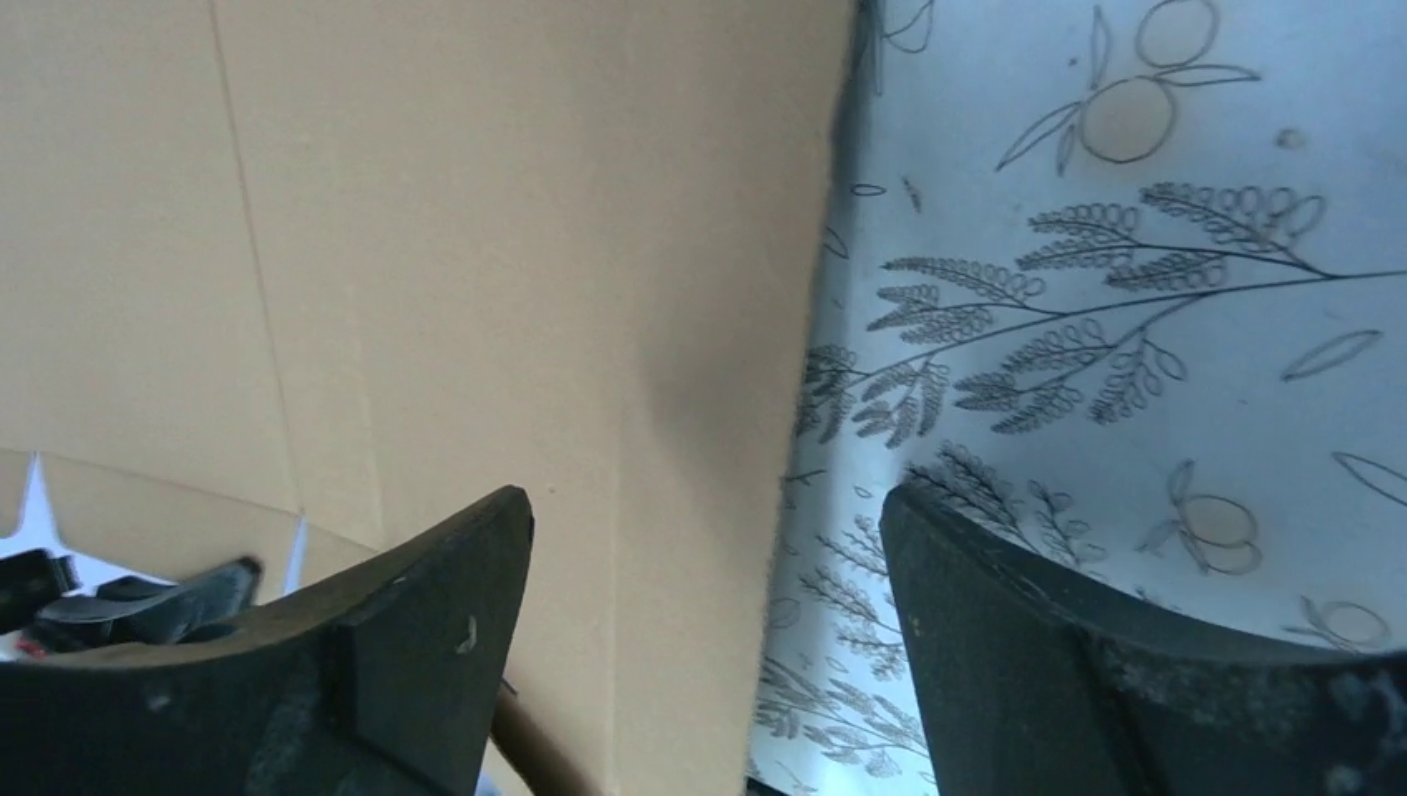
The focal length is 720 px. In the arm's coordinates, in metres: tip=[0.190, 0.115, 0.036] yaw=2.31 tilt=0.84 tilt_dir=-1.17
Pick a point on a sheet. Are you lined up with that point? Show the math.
Sheet: pixel (1110, 322)
Where the gripper would land if it went straight down: (792, 439)
Error right in the image ≈ 0.054 m
Error up in the image ≈ 0.049 m
Image right, in the arm's axes = (cos(yaw), sin(yaw)) = (cos(2.31), sin(2.31)) = (-0.674, 0.739)
Image up, in the arm's axes = (-sin(yaw), cos(yaw)) = (-0.739, -0.674)
Move = error right × image right + error up × image up = 0.054 × (-0.674, 0.739) + 0.049 × (-0.739, -0.674) = (-0.073, 0.007) m
Goal = tip + move = (0.190, 0.115) + (-0.073, 0.007) = (0.117, 0.122) m
Length of the move = √((-0.073)² + 0.007²) = 0.073 m
Lined up (within 0.02 m)? 0.073 ≥ 0.02, so no
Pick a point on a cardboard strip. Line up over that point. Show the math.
Cardboard strip: pixel (143, 523)
Where the gripper would land if it went straight down: (792, 439)
Error right in the image ≈ -0.358 m
Error up in the image ≈ -0.192 m
Image right, in the arm's axes = (cos(yaw), sin(yaw)) = (cos(2.31), sin(2.31)) = (-0.674, 0.739)
Image up, in the arm's axes = (-sin(yaw), cos(yaw)) = (-0.739, -0.674)
Move = error right × image right + error up × image up = -0.358 × (-0.674, 0.739) + (-0.192) × (-0.739, -0.674) = (0.383, -0.135) m
Goal = tip + move = (0.190, 0.115) + (0.383, -0.135) = (0.573, -0.020) m
Length of the move = √(0.383² + (-0.135)²) = 0.406 m
Lined up before the move (within 0.02 m)? 0.406 ≥ 0.02, so no
